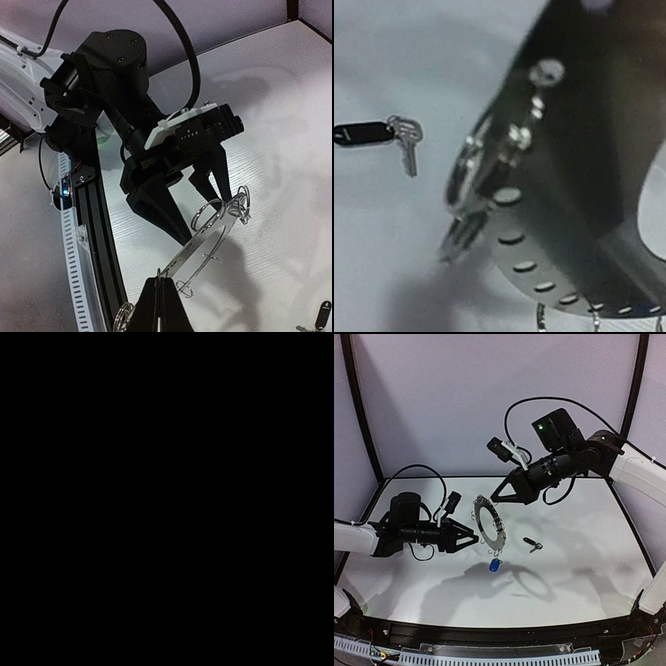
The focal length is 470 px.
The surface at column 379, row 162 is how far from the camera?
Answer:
Approximately 31.8 centimetres
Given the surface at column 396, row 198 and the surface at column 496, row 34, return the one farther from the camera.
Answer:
The surface at column 496, row 34
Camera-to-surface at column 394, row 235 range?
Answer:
Approximately 28.9 centimetres
